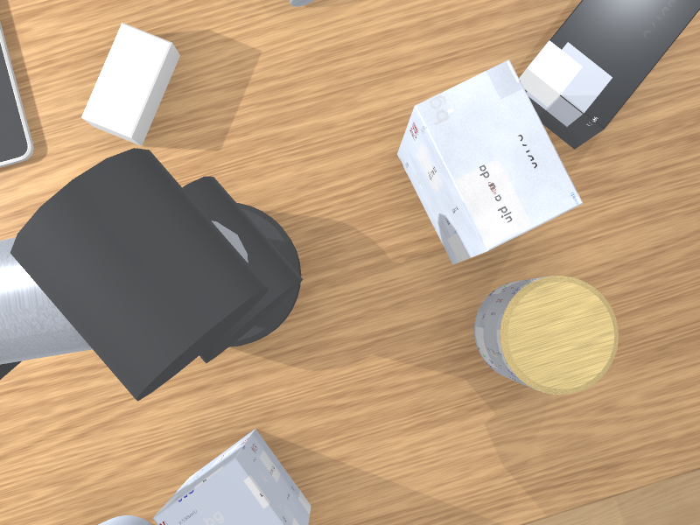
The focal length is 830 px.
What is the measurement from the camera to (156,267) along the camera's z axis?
1.141ft

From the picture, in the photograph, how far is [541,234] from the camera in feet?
2.06

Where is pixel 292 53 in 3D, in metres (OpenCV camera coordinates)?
(-0.044, -0.159, 0.633)

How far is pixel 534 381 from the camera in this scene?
1.679 feet

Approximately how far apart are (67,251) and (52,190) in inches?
11.85

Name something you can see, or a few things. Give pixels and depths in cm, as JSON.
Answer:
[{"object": "block", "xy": [131, 84], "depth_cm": 59.7}, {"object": "can", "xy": [548, 333], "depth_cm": 51.4}, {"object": "box", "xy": [484, 164], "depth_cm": 47.7}]

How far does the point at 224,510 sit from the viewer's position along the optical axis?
0.50m

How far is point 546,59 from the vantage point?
1.840 feet

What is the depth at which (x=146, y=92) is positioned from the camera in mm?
597

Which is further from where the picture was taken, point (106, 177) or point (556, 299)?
point (556, 299)

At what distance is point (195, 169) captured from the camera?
24.71 inches

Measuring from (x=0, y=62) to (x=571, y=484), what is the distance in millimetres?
529

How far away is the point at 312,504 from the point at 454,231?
23.1 cm

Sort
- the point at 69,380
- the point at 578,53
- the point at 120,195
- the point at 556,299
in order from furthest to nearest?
the point at 69,380
the point at 578,53
the point at 556,299
the point at 120,195

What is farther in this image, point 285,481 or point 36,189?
point 36,189

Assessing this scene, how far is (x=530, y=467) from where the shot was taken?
0.62 m

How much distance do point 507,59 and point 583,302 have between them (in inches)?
8.56

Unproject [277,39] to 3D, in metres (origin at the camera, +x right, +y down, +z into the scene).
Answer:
(-0.055, -0.170, 0.634)
